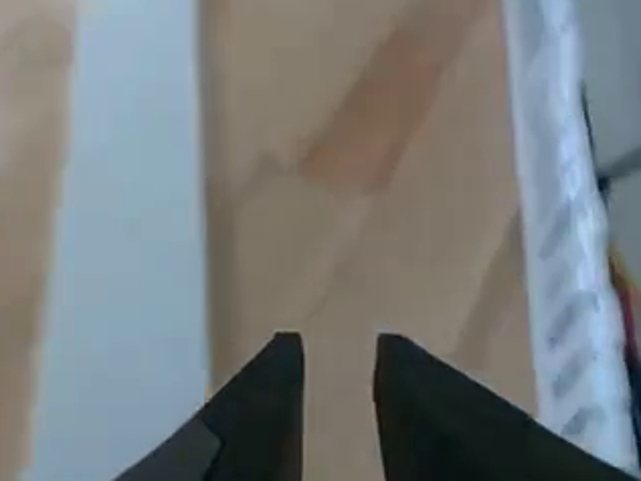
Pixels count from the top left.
Question: how far away is pixel [486, 415] from the camera in this shot
Answer: Approximately 7.6 cm

Question: At what distance from the camera does pixel [5, 455] appear?
Answer: Approximately 19.4 cm

Question: How much farther from the camera is pixel [375, 463] than pixel [563, 475]?
Answer: Approximately 13.2 cm

Question: which one closer to camera, pixel [73, 130] or pixel [474, 477]?
Answer: Pixel [474, 477]

Question: How far is pixel [573, 3] from where the picture was taken?
Answer: Approximately 30.3 cm

